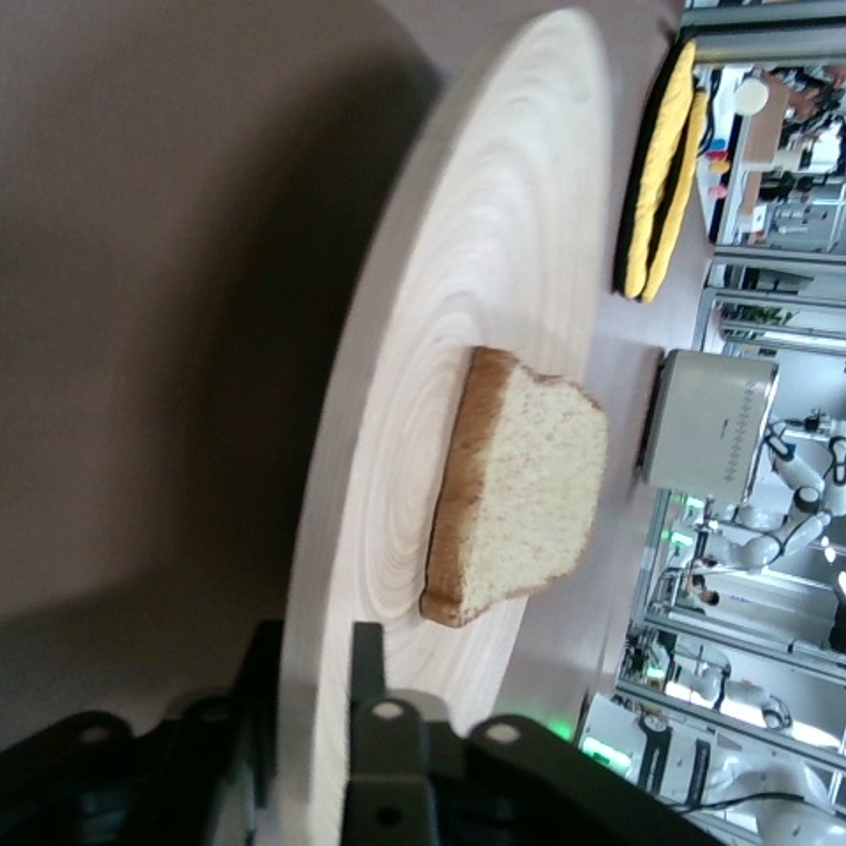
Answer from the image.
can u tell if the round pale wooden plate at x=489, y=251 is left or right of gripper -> right
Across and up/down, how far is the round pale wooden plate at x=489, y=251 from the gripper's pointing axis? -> 0.056m right, 0.120m up
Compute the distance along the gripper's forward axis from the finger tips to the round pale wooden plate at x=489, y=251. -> 0.095m
